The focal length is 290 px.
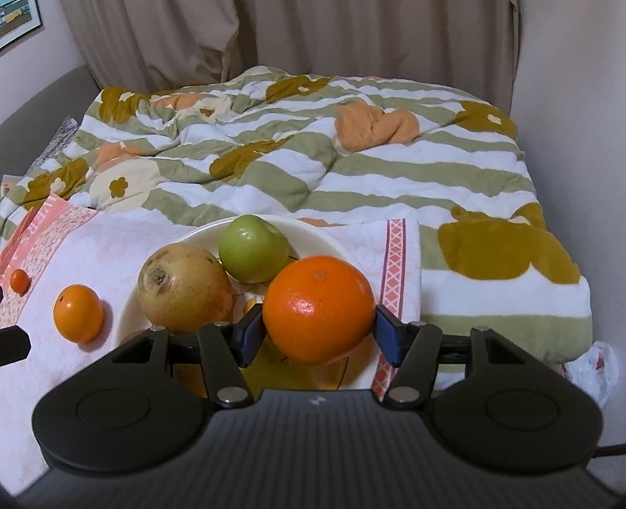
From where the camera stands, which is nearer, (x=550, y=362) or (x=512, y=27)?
(x=550, y=362)

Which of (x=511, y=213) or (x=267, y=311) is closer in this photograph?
(x=267, y=311)

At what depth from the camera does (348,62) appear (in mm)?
1090

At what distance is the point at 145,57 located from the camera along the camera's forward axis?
3.410ft

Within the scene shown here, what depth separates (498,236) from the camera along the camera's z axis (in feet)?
1.140

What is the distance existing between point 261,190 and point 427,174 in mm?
350

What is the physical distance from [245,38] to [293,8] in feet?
0.832

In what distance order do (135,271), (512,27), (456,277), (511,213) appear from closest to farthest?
(135,271)
(456,277)
(511,213)
(512,27)

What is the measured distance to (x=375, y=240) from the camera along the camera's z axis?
26.4 centimetres

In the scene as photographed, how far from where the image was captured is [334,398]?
0.185ft

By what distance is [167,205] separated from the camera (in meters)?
0.624

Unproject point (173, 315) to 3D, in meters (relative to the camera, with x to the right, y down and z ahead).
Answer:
(-0.094, 0.049, 0.170)

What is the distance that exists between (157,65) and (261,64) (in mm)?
528

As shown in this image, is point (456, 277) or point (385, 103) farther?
point (385, 103)

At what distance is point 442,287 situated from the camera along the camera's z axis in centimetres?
34.7

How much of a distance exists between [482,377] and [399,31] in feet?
4.118

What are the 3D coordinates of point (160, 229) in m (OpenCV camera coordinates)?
(-0.193, -0.015, 0.325)

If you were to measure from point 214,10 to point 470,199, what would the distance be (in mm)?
1169

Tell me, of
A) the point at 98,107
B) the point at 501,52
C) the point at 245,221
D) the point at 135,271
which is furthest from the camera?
the point at 98,107

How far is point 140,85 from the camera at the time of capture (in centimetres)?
120.5

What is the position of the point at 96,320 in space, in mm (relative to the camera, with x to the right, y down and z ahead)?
(-207, 74, 208)

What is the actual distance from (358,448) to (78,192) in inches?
41.73

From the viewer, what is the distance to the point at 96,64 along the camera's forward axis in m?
1.069
